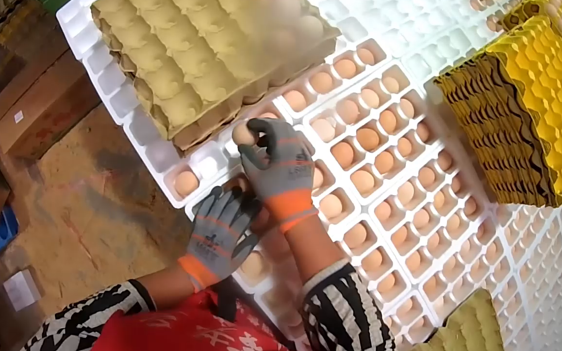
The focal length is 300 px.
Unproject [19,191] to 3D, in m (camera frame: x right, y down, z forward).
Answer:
(-1.408, 0.054, 1.139)

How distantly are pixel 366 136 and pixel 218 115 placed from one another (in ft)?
0.901

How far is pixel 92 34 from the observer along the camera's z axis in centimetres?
47.2

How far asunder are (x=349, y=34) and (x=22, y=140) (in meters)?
1.362

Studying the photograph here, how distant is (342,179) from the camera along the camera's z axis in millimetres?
496

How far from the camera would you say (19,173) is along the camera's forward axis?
3.824ft

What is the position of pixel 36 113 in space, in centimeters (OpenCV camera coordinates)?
(-103.8, -29.3, 93.6)

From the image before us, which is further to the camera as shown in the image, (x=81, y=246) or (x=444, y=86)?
(x=81, y=246)

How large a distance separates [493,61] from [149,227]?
4.498 ft

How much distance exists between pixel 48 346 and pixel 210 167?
39.7 centimetres

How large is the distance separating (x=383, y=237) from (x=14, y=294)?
183.1cm

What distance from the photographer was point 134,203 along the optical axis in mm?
1247

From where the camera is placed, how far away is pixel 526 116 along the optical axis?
337 millimetres

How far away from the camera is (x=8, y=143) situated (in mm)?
901

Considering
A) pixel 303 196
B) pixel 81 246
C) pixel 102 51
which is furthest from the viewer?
pixel 81 246

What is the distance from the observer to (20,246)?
115.0 cm

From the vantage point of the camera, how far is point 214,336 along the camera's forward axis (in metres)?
0.264

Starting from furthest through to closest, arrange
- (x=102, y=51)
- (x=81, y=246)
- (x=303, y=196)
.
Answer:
(x=81, y=246), (x=102, y=51), (x=303, y=196)

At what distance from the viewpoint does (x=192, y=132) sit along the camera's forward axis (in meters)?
0.411

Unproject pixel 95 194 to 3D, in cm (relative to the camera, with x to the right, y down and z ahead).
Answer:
(-88.8, 7.5, 122.5)

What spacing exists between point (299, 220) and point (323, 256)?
5.5 centimetres

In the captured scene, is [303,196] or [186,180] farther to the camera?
[186,180]
